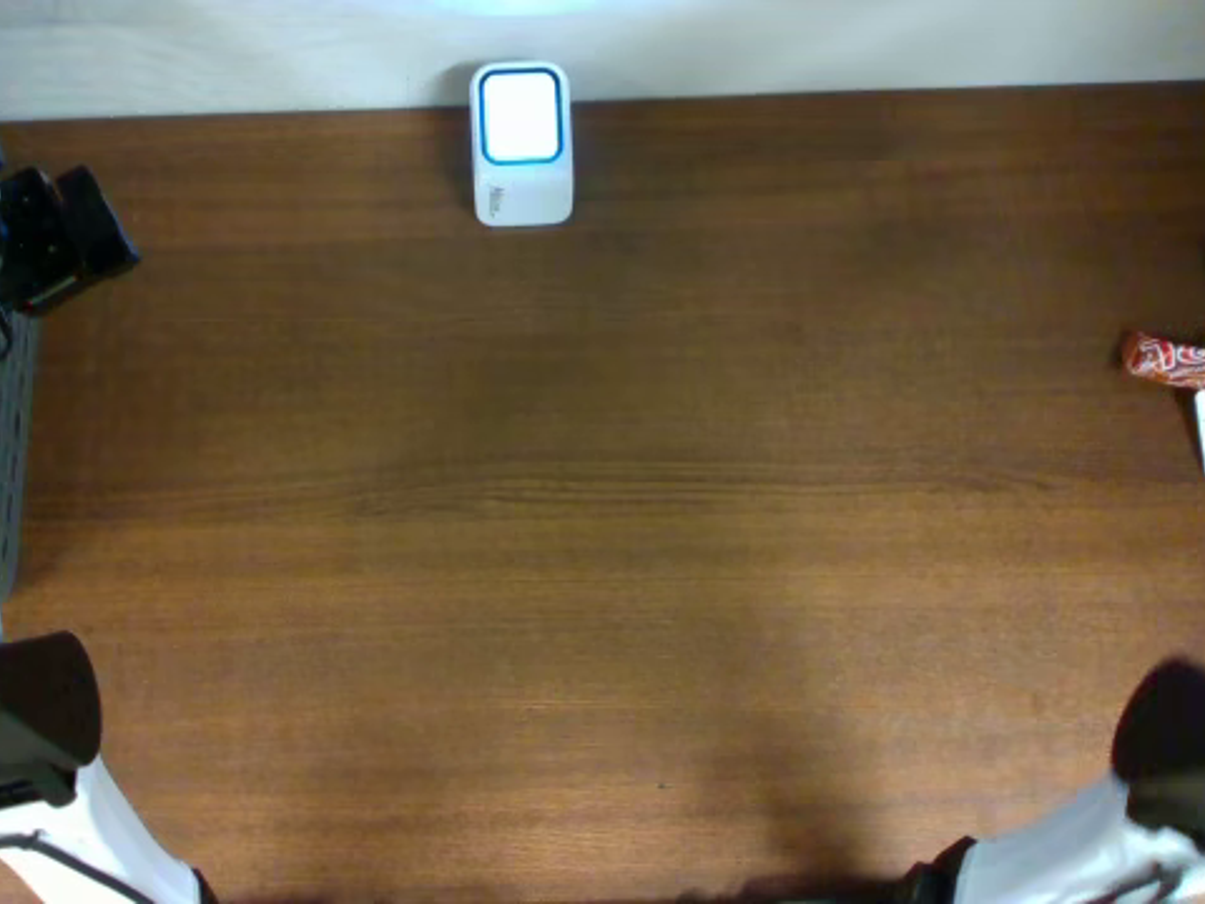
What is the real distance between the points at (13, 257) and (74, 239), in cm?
3.4
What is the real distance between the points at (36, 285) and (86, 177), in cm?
7.6
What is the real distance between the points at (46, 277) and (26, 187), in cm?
5.3
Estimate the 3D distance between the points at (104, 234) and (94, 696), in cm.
26.2
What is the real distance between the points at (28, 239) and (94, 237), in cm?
3.5
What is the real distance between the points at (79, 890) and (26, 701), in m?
0.178
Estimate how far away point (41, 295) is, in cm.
63.0
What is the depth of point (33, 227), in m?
0.628
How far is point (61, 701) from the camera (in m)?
0.498
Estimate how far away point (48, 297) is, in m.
0.634
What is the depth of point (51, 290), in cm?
63.0
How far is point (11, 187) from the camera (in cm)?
63.1
